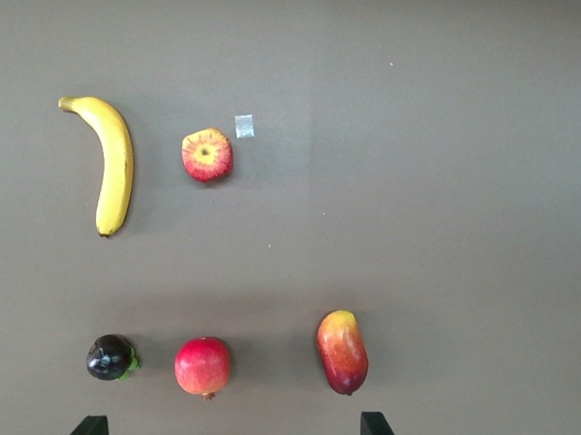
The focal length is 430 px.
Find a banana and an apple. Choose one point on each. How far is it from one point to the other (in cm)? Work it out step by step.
Banana: pixel (96, 111), depth ≈ 55.1 cm
Apple: pixel (206, 148), depth ≈ 53.4 cm
Difference across the image ≈ 15.5 cm
Depth difference = 55.1 − 53.4 = 1.7 cm
Total distance = √(difference across the image² + depth difference²) = √(15.5² + 1.7²) = 15.6 cm
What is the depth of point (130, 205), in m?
0.599
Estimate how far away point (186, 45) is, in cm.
56.6
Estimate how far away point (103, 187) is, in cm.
56.6
